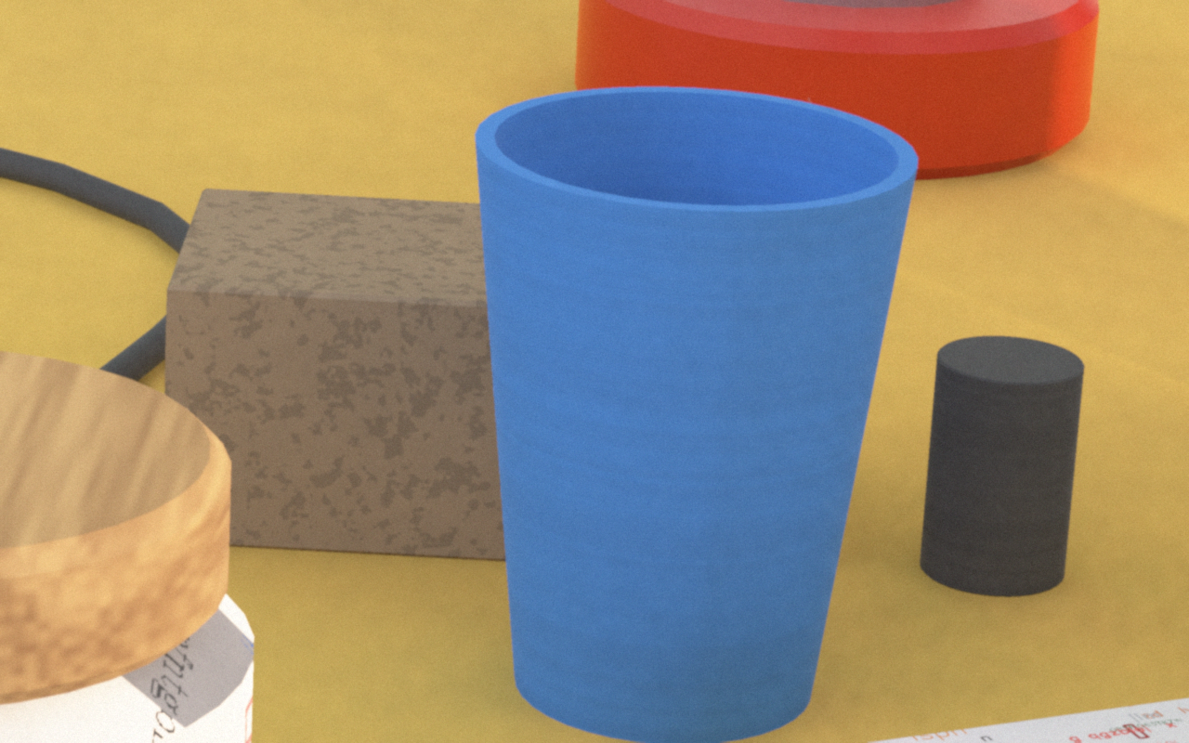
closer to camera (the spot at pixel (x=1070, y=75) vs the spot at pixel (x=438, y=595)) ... spot at pixel (x=438, y=595)
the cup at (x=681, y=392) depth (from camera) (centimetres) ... 63.8
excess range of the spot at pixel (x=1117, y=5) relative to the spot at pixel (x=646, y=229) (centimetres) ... 51.1
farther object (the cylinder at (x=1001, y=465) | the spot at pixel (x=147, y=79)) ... spot at pixel (x=147, y=79)
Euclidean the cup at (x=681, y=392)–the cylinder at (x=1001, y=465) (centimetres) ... 10.2
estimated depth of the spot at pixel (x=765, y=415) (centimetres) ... 64.2
